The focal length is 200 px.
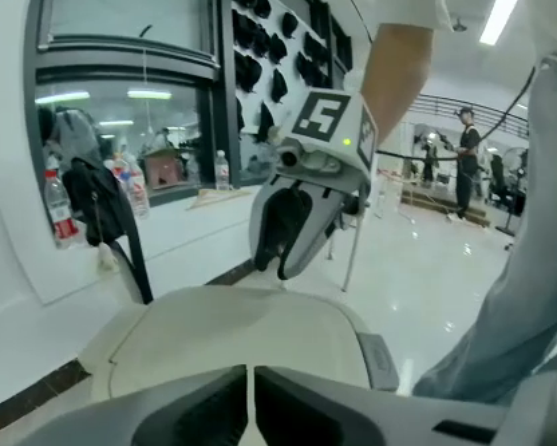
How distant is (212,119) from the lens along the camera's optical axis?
111.3cm

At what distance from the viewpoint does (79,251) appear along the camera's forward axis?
37.9 centimetres

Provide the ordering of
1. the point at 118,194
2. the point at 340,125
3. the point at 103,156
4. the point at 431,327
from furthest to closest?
1. the point at 431,327
2. the point at 103,156
3. the point at 118,194
4. the point at 340,125

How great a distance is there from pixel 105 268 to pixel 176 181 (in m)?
0.738

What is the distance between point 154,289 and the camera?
22.42 inches

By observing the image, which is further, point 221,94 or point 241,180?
point 241,180

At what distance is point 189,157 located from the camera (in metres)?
1.102

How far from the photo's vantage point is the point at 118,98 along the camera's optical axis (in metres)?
0.701

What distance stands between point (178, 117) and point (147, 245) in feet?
2.602

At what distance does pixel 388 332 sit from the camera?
0.765 m

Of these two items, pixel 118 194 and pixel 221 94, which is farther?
pixel 221 94

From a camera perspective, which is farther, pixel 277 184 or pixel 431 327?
pixel 431 327

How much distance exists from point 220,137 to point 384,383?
1.247 metres

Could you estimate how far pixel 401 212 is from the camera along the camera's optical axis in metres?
2.646

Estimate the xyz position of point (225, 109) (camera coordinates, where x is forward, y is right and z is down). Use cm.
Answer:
(106.1, -27.2, -64.2)

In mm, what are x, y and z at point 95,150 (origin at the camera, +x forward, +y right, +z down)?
(682, -780, -367)

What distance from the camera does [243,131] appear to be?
134.7cm

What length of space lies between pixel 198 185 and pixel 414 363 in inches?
53.57

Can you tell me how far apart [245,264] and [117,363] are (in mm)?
856

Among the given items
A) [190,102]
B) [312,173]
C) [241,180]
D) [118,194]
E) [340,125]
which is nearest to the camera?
[340,125]

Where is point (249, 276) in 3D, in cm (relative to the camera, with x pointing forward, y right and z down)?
(99.3, -14.4, 27.2)

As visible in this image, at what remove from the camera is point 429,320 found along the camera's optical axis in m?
0.862

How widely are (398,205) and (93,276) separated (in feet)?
10.359
